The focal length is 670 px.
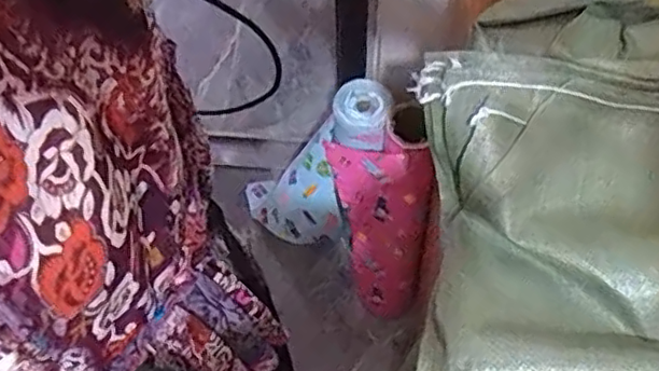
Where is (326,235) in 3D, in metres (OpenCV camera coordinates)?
(-0.005, 0.102, 1.361)

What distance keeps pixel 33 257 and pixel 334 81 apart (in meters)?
1.516

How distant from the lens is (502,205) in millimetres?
646

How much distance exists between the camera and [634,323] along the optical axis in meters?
0.600

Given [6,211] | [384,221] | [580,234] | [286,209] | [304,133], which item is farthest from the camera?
[304,133]

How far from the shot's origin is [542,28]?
671mm

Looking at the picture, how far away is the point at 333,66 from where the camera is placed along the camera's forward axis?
176.5 cm

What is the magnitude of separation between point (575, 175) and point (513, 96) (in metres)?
0.107

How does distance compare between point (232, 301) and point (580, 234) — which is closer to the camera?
point (232, 301)

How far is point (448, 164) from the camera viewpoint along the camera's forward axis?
0.694 m

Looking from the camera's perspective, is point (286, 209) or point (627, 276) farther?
point (286, 209)

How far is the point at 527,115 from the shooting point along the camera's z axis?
64.5 cm

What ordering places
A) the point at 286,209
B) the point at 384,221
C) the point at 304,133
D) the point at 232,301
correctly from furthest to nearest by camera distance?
the point at 304,133
the point at 286,209
the point at 384,221
the point at 232,301

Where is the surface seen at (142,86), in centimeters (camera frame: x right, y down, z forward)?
(-8.1, -4.2, 28.8)

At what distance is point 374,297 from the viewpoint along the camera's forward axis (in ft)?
4.589

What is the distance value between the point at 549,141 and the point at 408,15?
1.754 ft

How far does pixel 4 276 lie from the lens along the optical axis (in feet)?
0.831

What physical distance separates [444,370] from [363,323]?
0.856 m

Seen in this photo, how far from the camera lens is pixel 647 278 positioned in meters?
0.595

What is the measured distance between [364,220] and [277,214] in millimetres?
224

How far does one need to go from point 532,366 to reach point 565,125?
0.795 ft

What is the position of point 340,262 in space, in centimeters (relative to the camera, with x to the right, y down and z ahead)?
(2.4, 16.5, 143.2)
